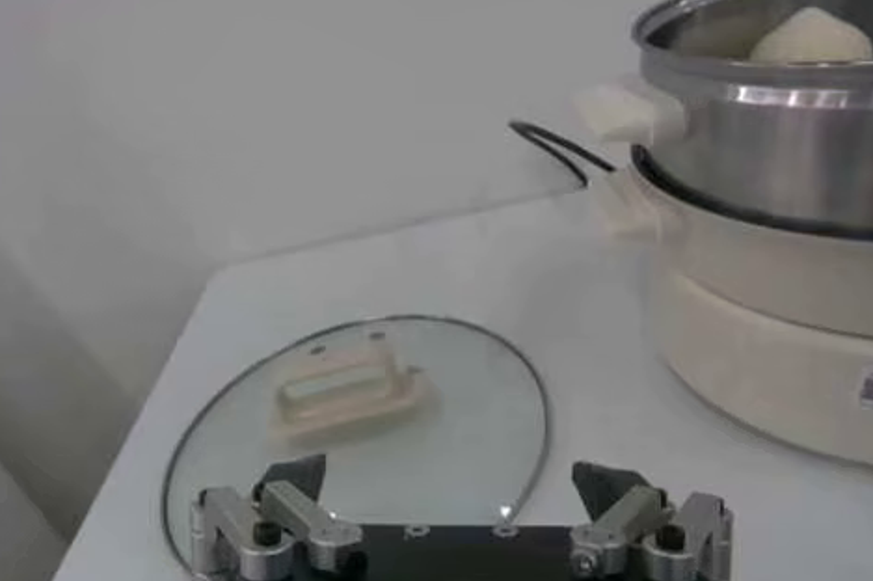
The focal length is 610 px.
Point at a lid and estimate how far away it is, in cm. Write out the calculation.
Position in the image: (408, 395)
Edge pixels: (178, 447), (548, 408)
Size in the image = sqrt((548 - 178)**2 + (447 - 408)**2) = 372 px
Physical size ~ 28.2 cm
Depth = focal length * physical size / size in the image = 610 * 28.2 / 372 = 46.2 cm
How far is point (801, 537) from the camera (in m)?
0.32
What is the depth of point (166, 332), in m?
0.79
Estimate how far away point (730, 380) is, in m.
0.36
